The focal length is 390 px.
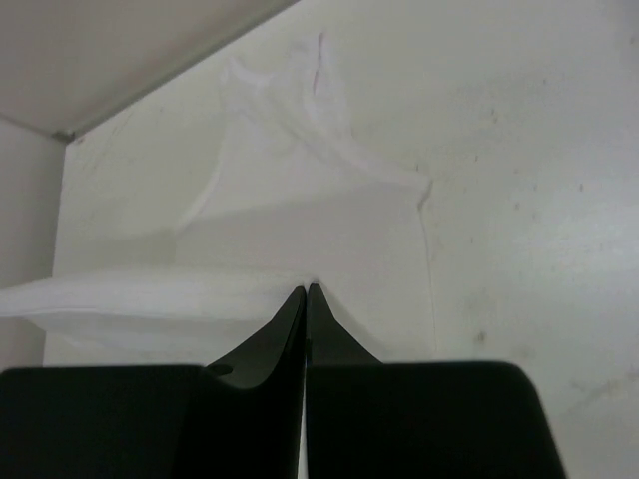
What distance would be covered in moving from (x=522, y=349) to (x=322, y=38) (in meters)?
0.389

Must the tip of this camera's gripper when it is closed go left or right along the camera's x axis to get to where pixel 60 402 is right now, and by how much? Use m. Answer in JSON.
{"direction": "left", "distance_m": 0.017}

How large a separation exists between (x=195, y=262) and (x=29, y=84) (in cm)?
47.3

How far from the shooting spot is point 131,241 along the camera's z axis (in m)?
0.593

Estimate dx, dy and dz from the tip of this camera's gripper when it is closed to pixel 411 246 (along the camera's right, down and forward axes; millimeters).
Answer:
(86, -16, 205)

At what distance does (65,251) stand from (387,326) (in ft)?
2.066

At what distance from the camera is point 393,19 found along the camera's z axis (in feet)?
1.341

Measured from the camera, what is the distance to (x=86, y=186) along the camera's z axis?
2.308 feet

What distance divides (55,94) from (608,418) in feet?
2.889

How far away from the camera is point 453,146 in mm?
350

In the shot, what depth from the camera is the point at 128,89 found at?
680 mm

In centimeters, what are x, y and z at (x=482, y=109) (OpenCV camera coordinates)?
(14.1, -11.7, 34.1)

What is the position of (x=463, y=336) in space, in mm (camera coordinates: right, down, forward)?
(115, 76, 317)

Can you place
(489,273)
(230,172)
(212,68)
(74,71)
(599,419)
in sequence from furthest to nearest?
(74,71), (212,68), (230,172), (489,273), (599,419)

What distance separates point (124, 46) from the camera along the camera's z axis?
588 mm

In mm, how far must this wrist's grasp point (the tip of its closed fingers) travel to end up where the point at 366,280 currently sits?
228

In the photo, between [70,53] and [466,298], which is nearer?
[466,298]

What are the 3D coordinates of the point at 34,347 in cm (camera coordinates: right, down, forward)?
(-53.2, 19.4, 71.9)

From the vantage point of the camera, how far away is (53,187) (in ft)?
2.657

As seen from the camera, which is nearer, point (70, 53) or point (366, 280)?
point (366, 280)

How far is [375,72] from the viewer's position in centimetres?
40.9

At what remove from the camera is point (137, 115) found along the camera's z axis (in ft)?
2.136

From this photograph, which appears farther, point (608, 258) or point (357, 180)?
point (357, 180)

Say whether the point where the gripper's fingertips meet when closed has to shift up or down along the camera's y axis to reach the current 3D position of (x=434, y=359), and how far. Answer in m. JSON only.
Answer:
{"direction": "down", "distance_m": 0.078}

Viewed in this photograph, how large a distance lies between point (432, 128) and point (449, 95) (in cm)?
3.3

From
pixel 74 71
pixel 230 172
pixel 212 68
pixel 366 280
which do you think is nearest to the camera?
pixel 366 280

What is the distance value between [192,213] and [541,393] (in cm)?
44.0
